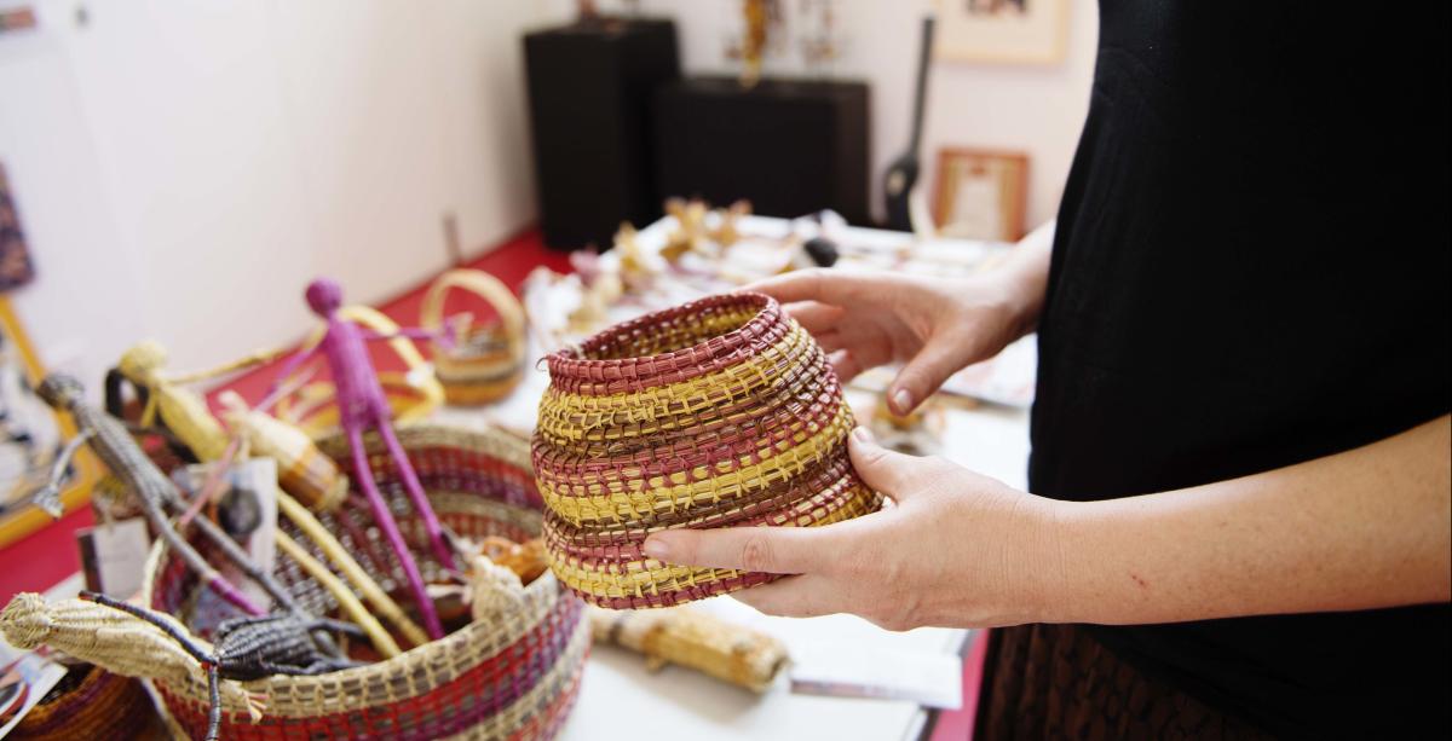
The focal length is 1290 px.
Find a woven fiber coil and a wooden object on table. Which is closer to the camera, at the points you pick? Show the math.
Woven fiber coil: at (689, 444), depth ≈ 54.5 cm
Wooden object on table: at (692, 643), depth ≈ 72.1 cm
Compare the depths: 54.5 < 72.1
Answer: woven fiber coil
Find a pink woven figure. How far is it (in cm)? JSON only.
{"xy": [364, 418], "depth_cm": 78.9}
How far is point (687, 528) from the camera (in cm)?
54.6
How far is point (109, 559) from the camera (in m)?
0.72
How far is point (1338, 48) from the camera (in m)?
0.47
